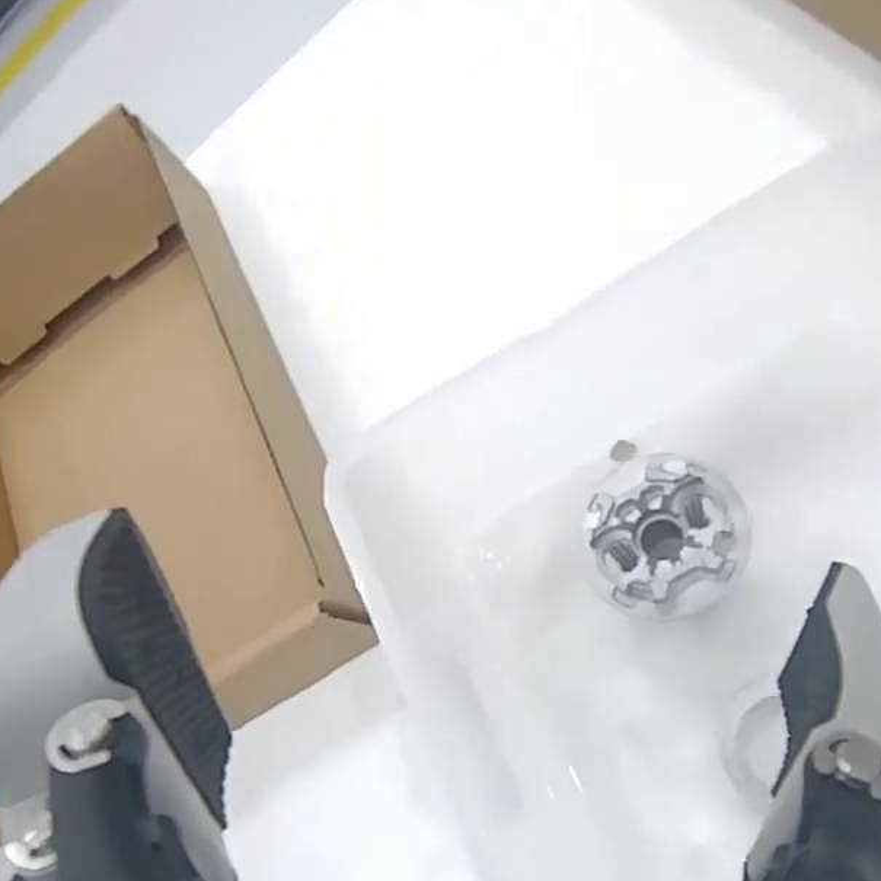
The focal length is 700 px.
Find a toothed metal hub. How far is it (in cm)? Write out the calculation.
Location: (669, 533)
Edge pixels: (587, 502), (736, 572)
Size in pixels = sqrt((736 - 587)**2 + (572 - 502)**2) = 165 px
Actual size ~ 5.4 cm
Depth = focal length * actual size / size in pixels = 700 * 5.4 / 165 = 22.9 cm
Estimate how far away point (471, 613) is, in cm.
30.2
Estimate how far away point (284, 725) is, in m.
0.327
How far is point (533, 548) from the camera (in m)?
0.302
